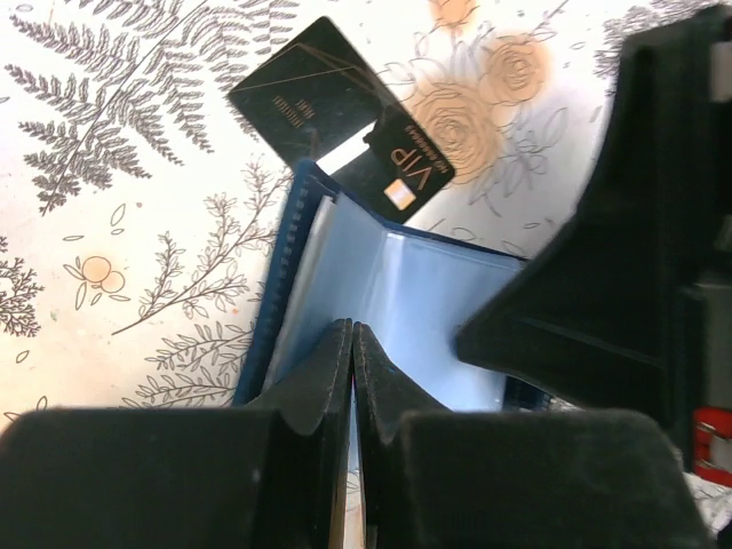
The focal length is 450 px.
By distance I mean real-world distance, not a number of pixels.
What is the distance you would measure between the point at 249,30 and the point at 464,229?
0.119 m

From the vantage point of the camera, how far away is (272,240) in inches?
7.04

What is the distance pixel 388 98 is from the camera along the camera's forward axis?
0.186 m

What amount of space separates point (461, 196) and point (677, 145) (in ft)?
0.348

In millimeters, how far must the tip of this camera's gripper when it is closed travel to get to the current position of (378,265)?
40

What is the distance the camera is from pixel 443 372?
0.183m

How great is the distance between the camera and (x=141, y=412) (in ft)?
0.110

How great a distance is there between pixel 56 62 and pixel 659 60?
19.1cm

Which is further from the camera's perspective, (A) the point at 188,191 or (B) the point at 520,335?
(A) the point at 188,191

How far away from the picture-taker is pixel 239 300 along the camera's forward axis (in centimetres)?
17.7

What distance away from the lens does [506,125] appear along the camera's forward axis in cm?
19.6

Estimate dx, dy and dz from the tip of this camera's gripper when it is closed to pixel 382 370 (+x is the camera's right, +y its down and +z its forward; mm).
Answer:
(7, 2, -50)

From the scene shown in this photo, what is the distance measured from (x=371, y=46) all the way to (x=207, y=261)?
0.363ft

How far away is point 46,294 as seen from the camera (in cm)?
16.4

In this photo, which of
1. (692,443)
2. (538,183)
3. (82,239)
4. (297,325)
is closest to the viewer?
(692,443)

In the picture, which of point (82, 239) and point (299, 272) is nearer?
point (299, 272)

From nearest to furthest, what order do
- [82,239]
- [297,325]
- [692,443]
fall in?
[692,443] → [297,325] → [82,239]

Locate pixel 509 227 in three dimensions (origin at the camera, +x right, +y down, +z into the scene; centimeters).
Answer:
(6.7, -2.3, 19.7)

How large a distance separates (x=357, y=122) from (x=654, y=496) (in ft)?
0.572

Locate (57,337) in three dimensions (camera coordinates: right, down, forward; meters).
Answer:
(-0.112, 0.022, 0.165)

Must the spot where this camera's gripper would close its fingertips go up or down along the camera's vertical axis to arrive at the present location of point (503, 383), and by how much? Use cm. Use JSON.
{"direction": "down", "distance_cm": 2.6}

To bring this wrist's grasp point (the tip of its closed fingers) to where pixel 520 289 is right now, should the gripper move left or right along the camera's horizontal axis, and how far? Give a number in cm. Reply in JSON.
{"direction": "right", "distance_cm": 5.5}

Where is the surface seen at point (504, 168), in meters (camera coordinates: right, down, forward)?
(0.065, -0.048, 0.197)

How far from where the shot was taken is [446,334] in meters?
0.184

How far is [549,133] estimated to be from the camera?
0.657ft

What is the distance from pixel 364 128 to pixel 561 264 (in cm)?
9.7
